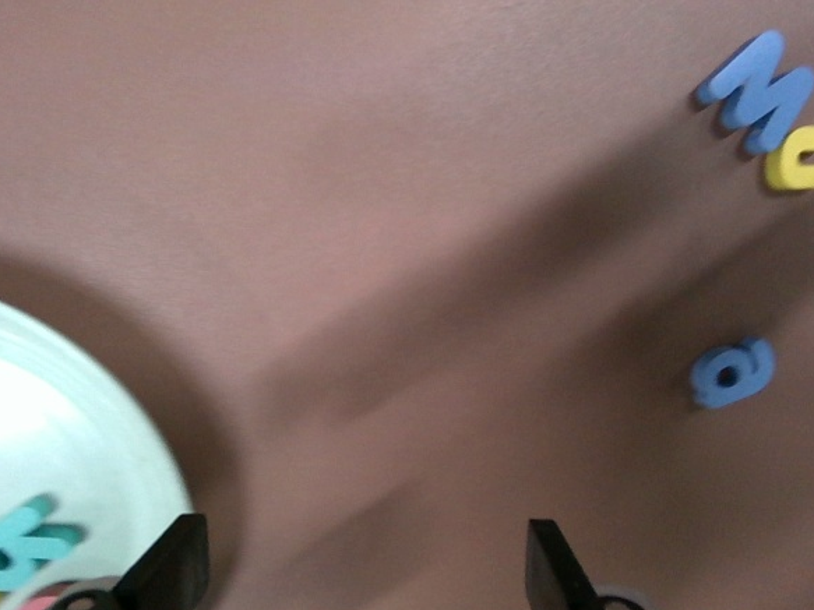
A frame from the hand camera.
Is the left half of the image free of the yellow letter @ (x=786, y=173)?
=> yes
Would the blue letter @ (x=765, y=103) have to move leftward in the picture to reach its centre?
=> yes
